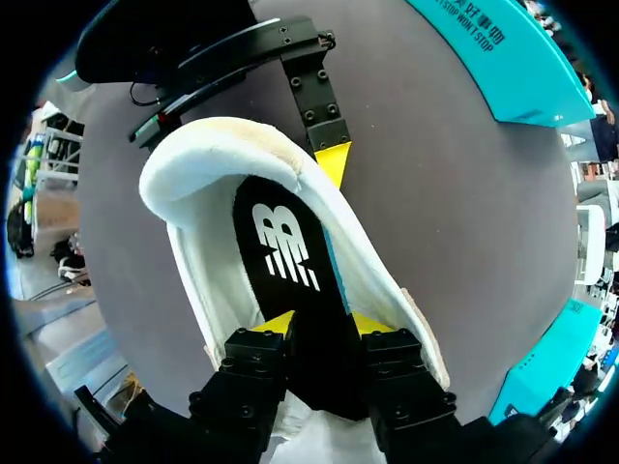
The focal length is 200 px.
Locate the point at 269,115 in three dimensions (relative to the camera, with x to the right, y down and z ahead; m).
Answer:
(-0.047, -0.106, 0.150)

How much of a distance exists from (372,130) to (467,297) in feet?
0.623

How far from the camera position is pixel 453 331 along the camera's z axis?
0.567 ft

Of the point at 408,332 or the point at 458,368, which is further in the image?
the point at 458,368

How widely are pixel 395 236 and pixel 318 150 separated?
10.0cm

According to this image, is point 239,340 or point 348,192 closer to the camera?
point 239,340

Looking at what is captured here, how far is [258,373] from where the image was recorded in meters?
0.065

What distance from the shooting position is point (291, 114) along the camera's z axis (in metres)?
0.150

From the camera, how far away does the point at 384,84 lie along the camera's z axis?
14.8cm

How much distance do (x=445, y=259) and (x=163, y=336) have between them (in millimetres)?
320

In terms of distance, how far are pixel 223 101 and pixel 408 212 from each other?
0.201m

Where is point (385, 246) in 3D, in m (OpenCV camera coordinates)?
(0.051, 0.007, 0.162)

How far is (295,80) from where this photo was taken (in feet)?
0.261

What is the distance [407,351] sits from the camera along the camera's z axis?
0.075m

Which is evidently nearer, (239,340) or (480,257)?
(239,340)

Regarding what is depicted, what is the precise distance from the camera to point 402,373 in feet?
0.208

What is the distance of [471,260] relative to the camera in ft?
0.544
